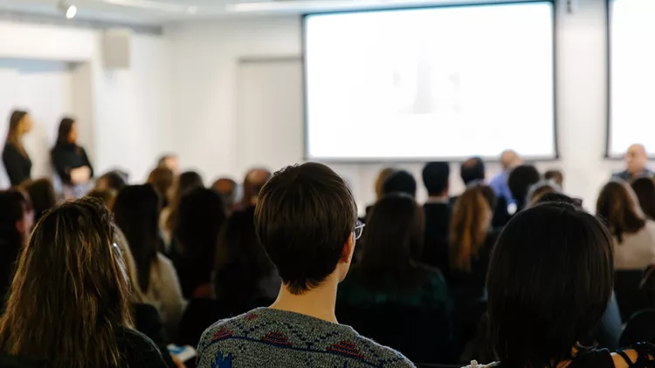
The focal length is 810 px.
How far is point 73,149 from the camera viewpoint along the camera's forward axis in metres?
8.06

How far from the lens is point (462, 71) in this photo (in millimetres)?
8625

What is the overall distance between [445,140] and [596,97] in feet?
5.22

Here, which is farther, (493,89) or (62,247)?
(493,89)

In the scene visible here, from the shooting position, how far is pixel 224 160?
32.3 feet

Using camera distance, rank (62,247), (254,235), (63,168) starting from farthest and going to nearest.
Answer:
(63,168)
(254,235)
(62,247)

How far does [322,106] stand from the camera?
923 centimetres

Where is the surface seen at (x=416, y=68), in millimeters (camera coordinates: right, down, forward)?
(957, -1250, 8797)

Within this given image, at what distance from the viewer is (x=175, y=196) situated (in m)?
4.97

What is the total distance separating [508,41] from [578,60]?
2.40 feet

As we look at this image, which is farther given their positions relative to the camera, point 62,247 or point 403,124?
point 403,124

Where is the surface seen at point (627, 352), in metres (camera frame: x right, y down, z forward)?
(0.56, 0.32, 1.53)

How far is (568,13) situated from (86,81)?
507 cm

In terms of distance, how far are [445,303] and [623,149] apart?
567 centimetres

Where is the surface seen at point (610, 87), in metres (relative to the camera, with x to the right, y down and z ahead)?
(2.84, -0.97, 8.18)

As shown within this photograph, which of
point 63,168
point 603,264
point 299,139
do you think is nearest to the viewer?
point 603,264

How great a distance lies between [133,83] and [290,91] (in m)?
1.82

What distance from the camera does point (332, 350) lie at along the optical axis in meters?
1.37

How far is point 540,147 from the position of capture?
844cm

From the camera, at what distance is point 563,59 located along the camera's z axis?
27.5 ft

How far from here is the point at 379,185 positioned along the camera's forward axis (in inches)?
204

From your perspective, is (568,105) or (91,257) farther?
(568,105)

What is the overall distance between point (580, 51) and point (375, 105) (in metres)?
2.21
